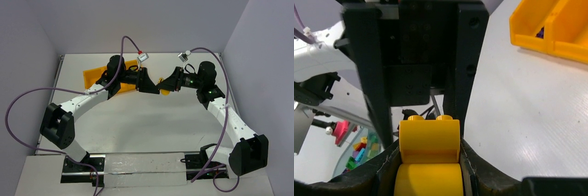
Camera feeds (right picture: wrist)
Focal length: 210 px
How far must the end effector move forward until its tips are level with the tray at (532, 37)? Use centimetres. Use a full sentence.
Projected onto the approach axis, the distance from the fingertips to the tray at (532, 37) comes to 35.1 cm.

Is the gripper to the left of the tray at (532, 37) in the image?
yep

